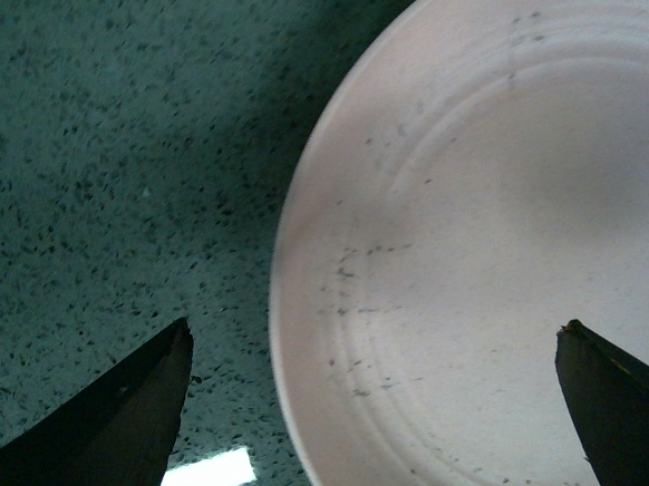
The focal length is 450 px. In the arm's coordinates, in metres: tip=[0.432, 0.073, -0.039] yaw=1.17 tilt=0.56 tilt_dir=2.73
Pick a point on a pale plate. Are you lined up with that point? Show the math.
Pale plate: pixel (492, 188)
Going straight down, the gripper lands at: (356, 311)
Error right in the image ≈ 0.045 m
Error up in the image ≈ 0.043 m
Image right, in the arm's axes = (cos(yaw), sin(yaw)) = (cos(1.17), sin(1.17)) = (0.390, 0.921)
Image up, in the arm's axes = (-sin(yaw), cos(yaw)) = (-0.921, 0.390)
Move = error right * image right + error up * image up = 0.045 * (0.390, 0.921) + 0.043 * (-0.921, 0.390) = (-0.022, 0.058) m
Goal = tip + move = (0.432, 0.073) + (-0.022, 0.058) = (0.410, 0.131) m
Length of the move = sqrt((-0.022)^2 + 0.058^2) = 0.062 m
Lined up (within 0.02 m)? 0.062 >= 0.02, so no
